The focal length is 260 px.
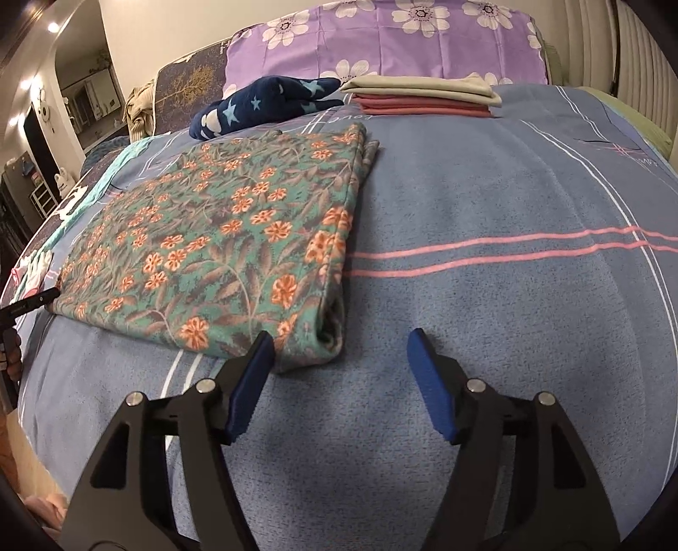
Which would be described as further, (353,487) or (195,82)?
(195,82)

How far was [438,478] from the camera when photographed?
0.227 feet

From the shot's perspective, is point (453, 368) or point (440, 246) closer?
point (453, 368)

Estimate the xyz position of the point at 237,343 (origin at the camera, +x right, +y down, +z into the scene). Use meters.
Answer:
(-0.050, 0.037, 0.117)

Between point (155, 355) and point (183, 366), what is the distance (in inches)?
1.09

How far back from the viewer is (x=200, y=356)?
0.12 meters

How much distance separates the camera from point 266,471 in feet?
0.26

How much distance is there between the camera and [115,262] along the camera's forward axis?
17.4cm

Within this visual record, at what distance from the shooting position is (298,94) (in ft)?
1.31

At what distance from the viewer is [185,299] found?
0.443 feet

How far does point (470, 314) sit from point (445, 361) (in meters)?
0.04

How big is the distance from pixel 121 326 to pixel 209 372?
87 millimetres

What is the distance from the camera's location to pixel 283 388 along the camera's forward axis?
107 millimetres

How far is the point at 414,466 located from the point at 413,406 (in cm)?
2.6

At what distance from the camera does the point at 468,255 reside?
0.14m

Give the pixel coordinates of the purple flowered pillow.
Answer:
[381, 38]

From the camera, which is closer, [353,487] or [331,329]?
[353,487]

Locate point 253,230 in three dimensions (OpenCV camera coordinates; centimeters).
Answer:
(-5.8, -2.5, 16.7)
